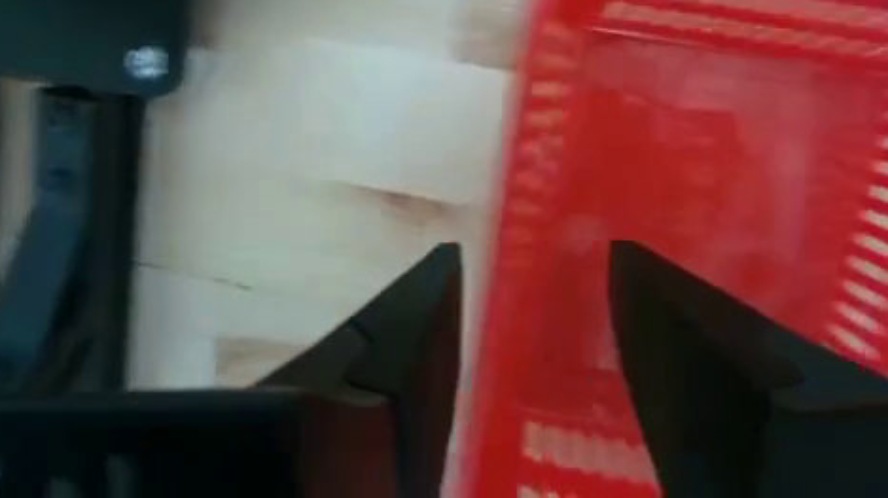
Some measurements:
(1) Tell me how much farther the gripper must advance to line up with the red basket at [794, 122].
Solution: 0.080 m.
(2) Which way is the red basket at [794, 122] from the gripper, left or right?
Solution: Right.
